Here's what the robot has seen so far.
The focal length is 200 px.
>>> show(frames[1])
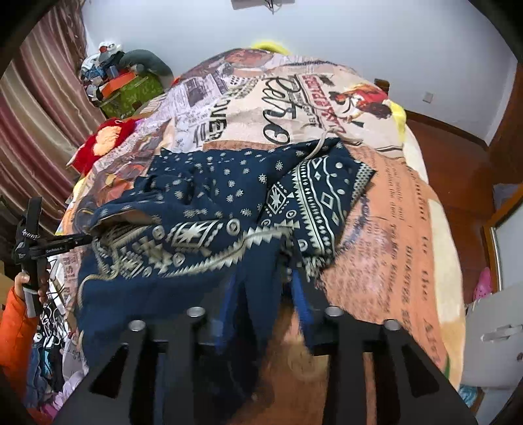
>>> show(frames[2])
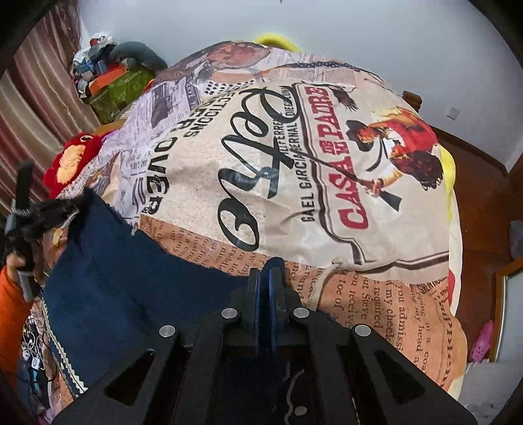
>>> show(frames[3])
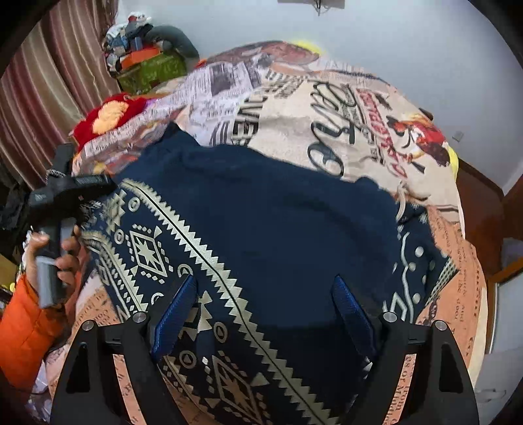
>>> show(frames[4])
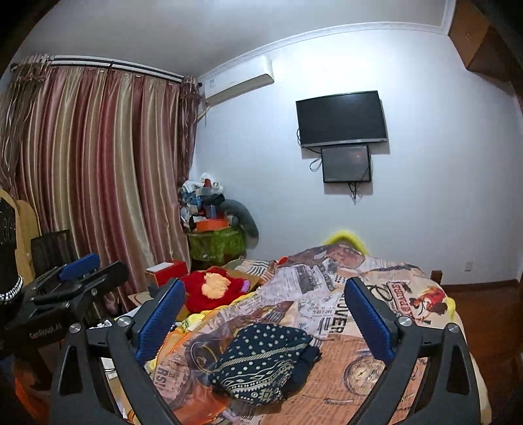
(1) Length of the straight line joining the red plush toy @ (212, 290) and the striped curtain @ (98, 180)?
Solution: approximately 1.419 metres
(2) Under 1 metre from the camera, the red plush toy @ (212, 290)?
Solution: yes
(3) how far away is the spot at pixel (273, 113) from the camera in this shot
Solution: approximately 1.741 metres
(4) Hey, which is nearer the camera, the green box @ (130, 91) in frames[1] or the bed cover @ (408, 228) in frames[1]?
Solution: the bed cover
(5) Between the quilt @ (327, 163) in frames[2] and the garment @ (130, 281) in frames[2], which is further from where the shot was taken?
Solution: the quilt
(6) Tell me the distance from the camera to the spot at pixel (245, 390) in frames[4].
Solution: approximately 0.263 metres
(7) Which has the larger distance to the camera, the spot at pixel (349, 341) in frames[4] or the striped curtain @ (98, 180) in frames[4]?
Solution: the striped curtain @ (98, 180) in frames[4]
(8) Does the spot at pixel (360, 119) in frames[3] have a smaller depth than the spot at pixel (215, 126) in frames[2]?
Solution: no
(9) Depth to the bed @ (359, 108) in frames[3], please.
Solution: approximately 0.303 metres
